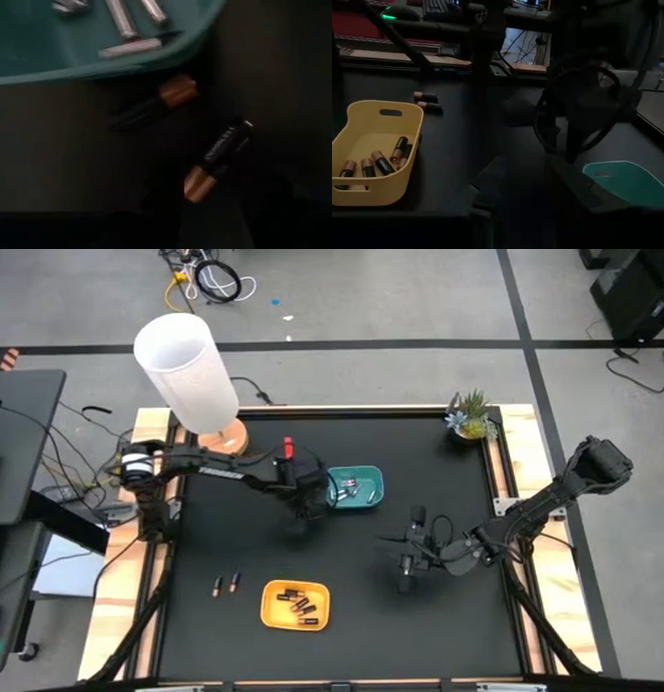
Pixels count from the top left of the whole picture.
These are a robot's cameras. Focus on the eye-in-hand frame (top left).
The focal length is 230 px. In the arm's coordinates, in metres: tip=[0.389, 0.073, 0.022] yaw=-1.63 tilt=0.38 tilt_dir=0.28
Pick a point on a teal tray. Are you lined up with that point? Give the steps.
Teal tray: at (3, 69)
Where the gripper would land: (209, 159)
Gap right in the image ≈ -0.082 m
Gap up in the image ≈ 0.041 m
Image right, in the arm's axes = (cos(yaw), sin(yaw)) = (cos(-1.63), sin(-1.63)) = (-0.059, -0.998)
Image up, in the arm's axes = (-sin(yaw), cos(yaw)) = (0.998, -0.059)
Move = gap right · image right + gap up · image up = -0.082 · (-0.059, -0.998) + 0.041 · (0.998, -0.059) = (0.046, 0.079) m
Target = tip + move = (0.389, 0.073) + (0.046, 0.079) = (0.435, 0.152) m
Length of the move = √(0.046² + 0.079²) = 0.091 m
Lined up (within 0.02 m)? 0.091 ≥ 0.02, so no
